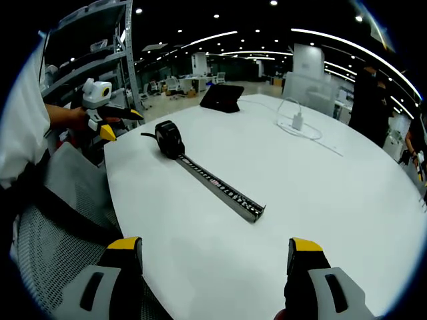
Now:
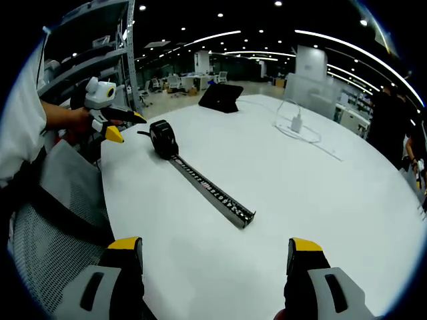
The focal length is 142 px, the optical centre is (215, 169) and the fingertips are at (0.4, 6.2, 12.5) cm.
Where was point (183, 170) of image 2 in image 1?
[191, 169]
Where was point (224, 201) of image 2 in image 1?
[234, 197]
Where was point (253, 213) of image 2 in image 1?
[263, 207]
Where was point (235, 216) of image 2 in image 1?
[246, 210]
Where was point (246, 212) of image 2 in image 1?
[256, 207]
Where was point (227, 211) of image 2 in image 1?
[237, 206]
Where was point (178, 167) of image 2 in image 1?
[185, 166]
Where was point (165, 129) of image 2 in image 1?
[171, 129]
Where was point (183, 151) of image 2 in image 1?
[189, 150]
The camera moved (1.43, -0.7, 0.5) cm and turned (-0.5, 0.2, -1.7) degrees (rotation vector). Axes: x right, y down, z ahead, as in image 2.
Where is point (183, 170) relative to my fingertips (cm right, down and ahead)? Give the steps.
Same point in image 1: (191, 169)
Lens distortion: small
With the camera's turn undone = (191, 169) rotated by (0.5, -0.2, 1.7) degrees = (191, 167)
Parallax in x = 191 − 183 = 8 px, too small to triangulate
Estimated depth ≈ 28.5 cm
Right of the camera = (x − centre x) × depth / focal length = (183 − 215) × 28.5 / 142 = -6.4 cm
Down from the camera = (y − centre y) × depth / focal length = (170 − 169) × 28.5 / 142 = 0.2 cm
Offset = (right, down, depth) − fingertips = (-6.4, 0.2, 28.5) − (0.4, 6.2, 12.5) = (-6.8, -6.0, 16.0) cm
Would the fingertips close on that exact spot? no
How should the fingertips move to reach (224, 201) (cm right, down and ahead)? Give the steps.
Same point in image 1: (234, 197)
Lens distortion: small
With the camera's turn undone = (234, 197) rotated by (0.5, -0.2, 1.7) degrees = (233, 196)
Parallax in x = 233 − 224 = 9 px, too small to triangulate
Estimated depth ≈ 22.3 cm
Right of the camera = (x − centre x) × depth / focal length = (224 − 215) × 22.3 / 142 = 1.4 cm
Down from the camera = (y − centre y) × depth / focal length = (201 − 169) × 22.3 / 142 = 5.0 cm
Offset = (right, down, depth) − fingertips = (1.4, 5.0, 22.3) − (0.4, 6.2, 12.5) = (1.0, -1.2, 9.8) cm
Would the fingertips close on that exact spot? no
